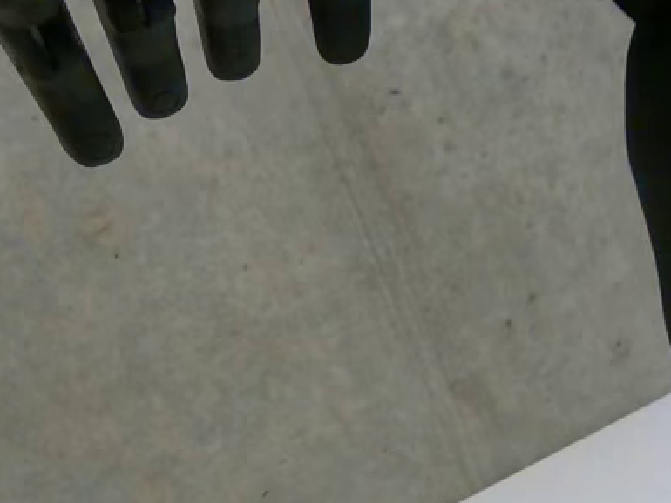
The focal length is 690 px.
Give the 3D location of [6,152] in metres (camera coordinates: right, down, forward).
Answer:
(-0.307, -0.091, 0.657)

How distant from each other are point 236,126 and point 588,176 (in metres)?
0.386

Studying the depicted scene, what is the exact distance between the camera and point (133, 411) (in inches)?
25.89

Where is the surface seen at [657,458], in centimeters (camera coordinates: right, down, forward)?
(29.9, 19.2, 60.7)

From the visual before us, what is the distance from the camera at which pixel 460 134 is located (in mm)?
737

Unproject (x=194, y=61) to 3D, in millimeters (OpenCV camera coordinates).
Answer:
(-137, -184, 692)

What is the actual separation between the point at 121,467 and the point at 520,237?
47.4 centimetres

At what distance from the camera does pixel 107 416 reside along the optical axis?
65.3 centimetres

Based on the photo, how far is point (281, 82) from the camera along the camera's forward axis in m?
0.707

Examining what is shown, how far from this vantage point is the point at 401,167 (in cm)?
72.3

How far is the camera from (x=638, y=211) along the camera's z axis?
2.519ft

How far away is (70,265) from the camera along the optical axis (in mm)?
659

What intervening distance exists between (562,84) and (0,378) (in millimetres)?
650

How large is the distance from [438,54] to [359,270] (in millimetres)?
244

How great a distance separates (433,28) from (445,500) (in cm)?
50.1

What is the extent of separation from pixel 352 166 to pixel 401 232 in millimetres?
85

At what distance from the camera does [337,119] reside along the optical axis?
0.715 meters

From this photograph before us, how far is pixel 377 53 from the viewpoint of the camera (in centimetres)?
72.7
